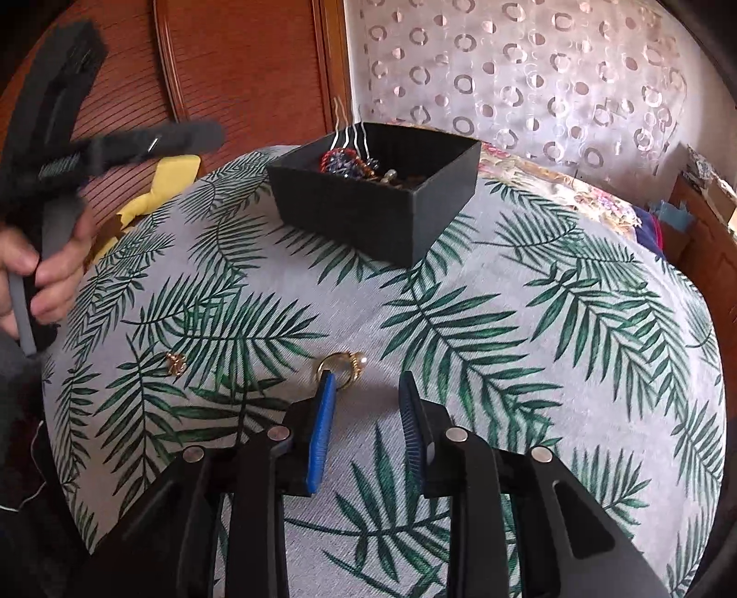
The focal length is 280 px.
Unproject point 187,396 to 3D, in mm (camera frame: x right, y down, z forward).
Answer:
(-102, 49, 133)

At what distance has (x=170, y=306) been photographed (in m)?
0.18

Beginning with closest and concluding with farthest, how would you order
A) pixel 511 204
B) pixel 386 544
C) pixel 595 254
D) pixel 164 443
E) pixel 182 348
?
pixel 386 544, pixel 164 443, pixel 182 348, pixel 595 254, pixel 511 204

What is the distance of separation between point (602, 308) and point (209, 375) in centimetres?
25.6

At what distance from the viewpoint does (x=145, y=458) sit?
0.351ft

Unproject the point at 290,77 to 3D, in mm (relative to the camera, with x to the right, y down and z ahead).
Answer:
(-311, -948, 831)

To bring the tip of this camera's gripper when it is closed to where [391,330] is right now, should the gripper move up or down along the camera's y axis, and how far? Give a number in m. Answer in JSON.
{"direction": "up", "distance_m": 0.026}

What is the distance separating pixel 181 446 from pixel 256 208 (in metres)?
0.23

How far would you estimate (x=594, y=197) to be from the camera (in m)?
0.82

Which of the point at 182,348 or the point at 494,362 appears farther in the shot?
the point at 182,348

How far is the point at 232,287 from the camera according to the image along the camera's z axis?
186 millimetres

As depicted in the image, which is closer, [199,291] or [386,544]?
[386,544]

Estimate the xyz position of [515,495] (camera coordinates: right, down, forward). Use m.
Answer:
(0.043, 0.054, 0.061)

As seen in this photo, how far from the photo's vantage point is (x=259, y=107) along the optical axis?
0.81 m

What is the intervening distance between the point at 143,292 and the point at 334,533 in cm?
23.9

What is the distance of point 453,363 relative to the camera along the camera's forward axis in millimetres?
135

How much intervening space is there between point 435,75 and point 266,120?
1342 millimetres

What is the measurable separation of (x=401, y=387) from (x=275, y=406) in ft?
0.20

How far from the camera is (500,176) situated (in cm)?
90.8

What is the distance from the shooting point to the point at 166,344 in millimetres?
157

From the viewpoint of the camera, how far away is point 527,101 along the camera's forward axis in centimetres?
121.2

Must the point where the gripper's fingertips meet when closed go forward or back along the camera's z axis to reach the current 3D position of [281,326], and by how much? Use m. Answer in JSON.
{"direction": "forward", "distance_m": 0.031}

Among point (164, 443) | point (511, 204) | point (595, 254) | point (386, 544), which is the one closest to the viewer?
point (386, 544)

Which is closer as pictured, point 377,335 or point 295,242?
point 377,335

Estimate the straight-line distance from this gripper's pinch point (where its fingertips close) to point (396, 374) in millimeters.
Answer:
16

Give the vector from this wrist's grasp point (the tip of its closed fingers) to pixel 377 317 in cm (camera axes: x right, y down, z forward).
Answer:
(0.5, -3.3, 2.9)

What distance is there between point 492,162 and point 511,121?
33.35 inches
